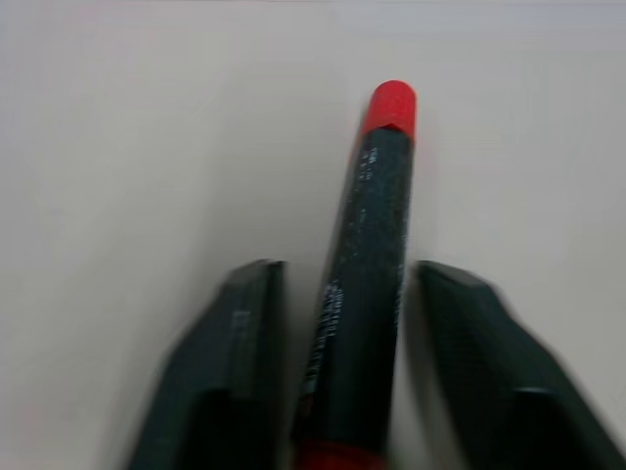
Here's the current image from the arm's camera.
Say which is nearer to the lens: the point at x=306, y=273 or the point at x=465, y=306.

The point at x=465, y=306 is closest.

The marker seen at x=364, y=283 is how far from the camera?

That's 84 millimetres.

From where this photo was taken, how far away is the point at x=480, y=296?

Maybe 74 millimetres.

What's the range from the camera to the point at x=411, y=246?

I'd estimate 109 millimetres.

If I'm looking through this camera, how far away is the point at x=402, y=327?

Around 93 millimetres.

